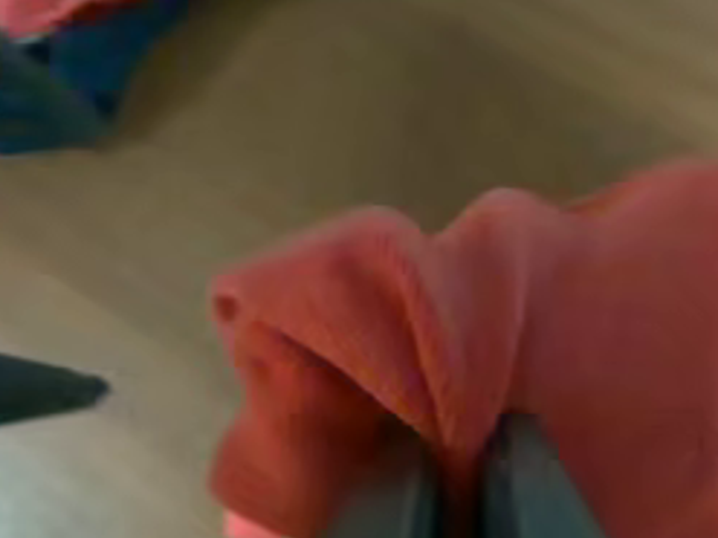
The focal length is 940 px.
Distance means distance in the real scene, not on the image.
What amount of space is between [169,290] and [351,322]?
1.654ft

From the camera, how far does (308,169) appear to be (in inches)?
23.48

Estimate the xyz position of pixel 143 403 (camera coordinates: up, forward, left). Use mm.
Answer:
(-79, 574, 125)

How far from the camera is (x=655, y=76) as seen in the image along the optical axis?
56.1 centimetres

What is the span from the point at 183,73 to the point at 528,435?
22.76 inches

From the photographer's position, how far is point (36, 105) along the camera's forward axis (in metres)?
0.32

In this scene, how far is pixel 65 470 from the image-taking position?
1.880 ft

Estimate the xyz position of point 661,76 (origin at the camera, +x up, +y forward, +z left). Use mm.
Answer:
(119, 560, -188)

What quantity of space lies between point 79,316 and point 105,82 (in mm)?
147

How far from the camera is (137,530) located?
55.2cm

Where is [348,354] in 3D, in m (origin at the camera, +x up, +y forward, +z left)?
(-0.009, 0.099, 0.001)

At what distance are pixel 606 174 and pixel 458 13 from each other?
5.88 inches

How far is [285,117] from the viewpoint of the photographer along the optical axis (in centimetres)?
61.1

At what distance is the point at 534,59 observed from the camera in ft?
1.92

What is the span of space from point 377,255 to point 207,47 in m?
0.56

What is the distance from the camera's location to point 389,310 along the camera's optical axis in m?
0.10

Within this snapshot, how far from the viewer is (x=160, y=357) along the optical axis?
0.58m
